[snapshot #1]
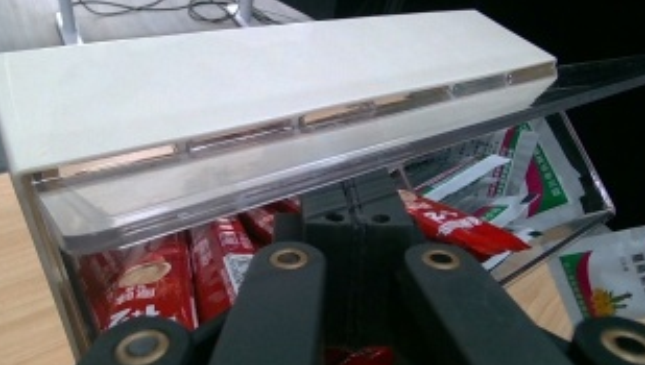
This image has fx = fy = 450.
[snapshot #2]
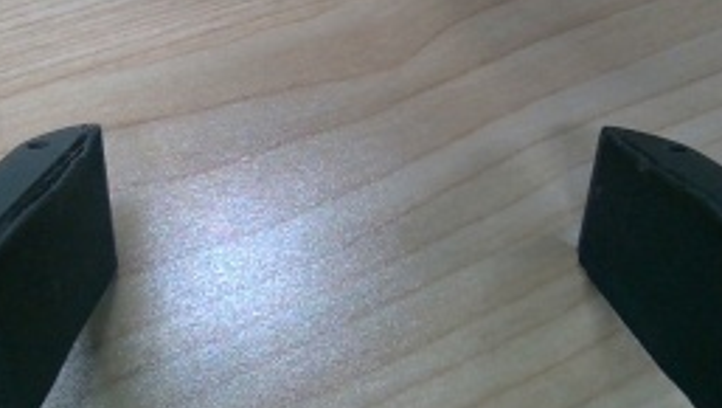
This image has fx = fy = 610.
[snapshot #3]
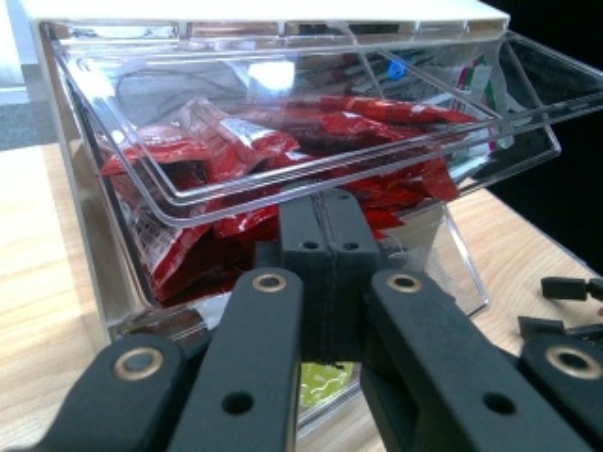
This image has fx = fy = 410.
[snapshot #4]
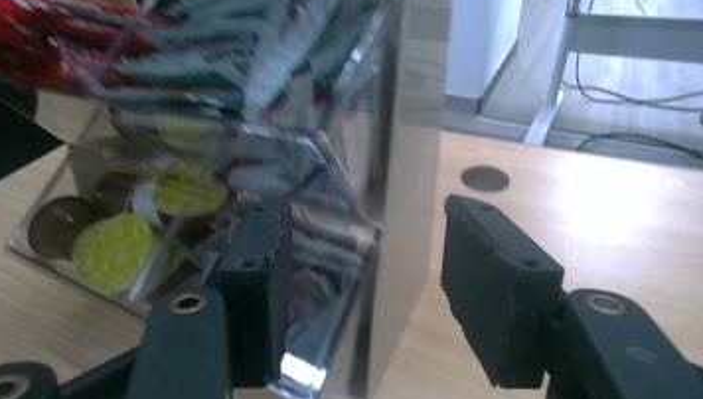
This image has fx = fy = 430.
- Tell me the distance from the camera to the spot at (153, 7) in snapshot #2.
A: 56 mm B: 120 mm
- B
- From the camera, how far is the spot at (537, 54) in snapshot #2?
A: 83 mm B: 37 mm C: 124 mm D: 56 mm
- C
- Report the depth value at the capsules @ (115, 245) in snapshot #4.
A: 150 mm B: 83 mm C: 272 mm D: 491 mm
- C
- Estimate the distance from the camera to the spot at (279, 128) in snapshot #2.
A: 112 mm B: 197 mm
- A
